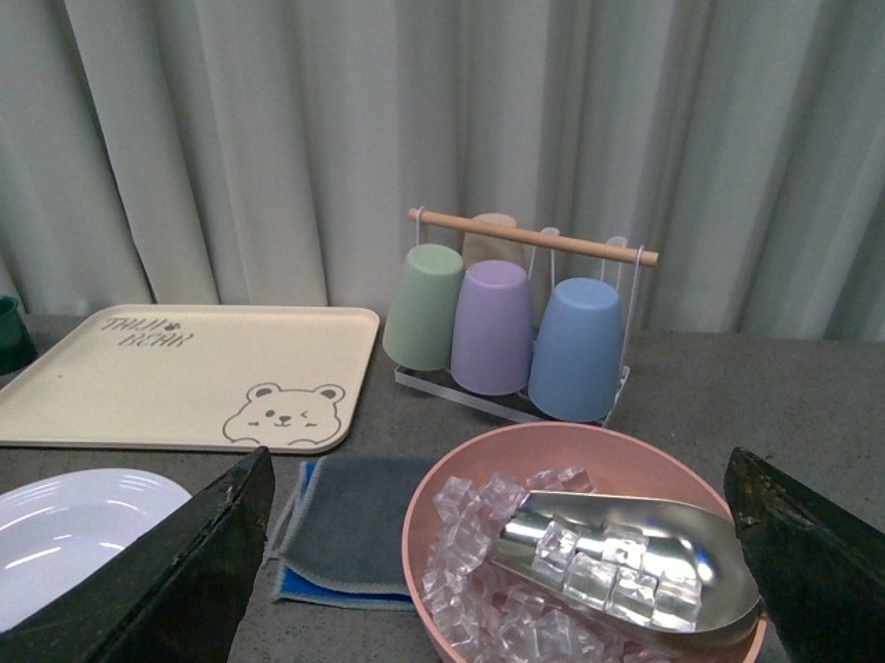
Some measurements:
If the gripper were to line up with the metal scoop near (693, 539), would it shift left or right? Format: JSON Answer: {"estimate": "right"}
Forward gap along the gripper's axis between gripper tips and the metal scoop near (693, 539)? (Unit: millimetres) Format: JSON Answer: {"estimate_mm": 134}
